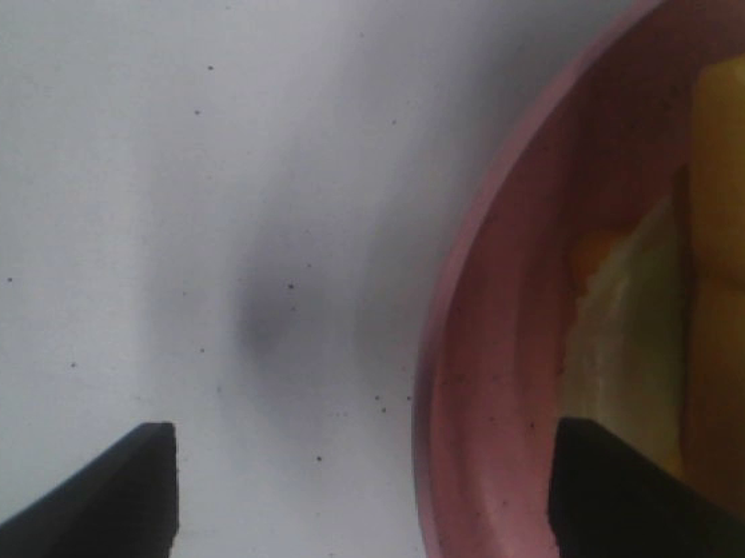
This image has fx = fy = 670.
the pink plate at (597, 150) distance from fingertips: 3 inches.
